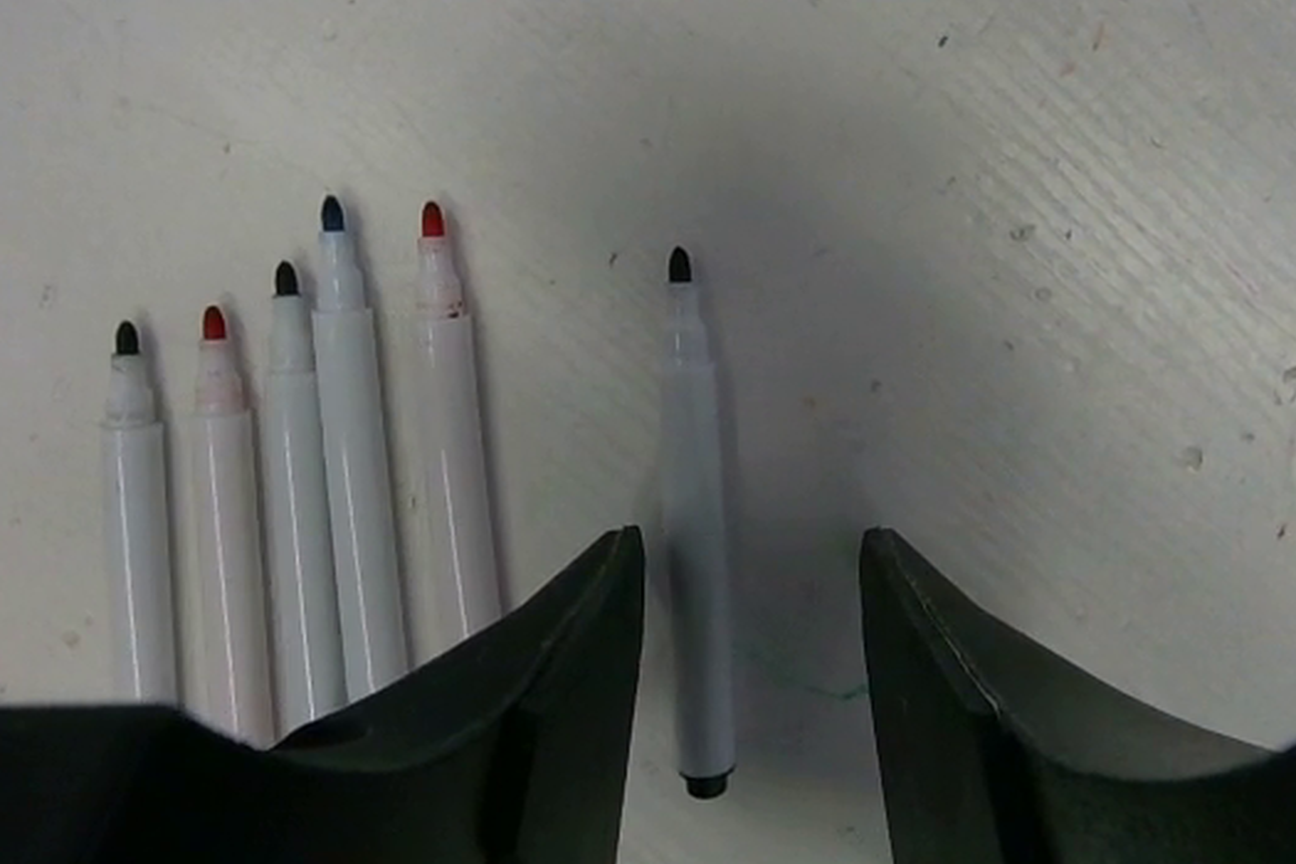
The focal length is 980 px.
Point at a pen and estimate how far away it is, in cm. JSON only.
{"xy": [692, 425], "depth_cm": 15.2}
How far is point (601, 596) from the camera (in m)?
0.114
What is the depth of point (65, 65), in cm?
15.6
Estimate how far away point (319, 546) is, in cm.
16.5
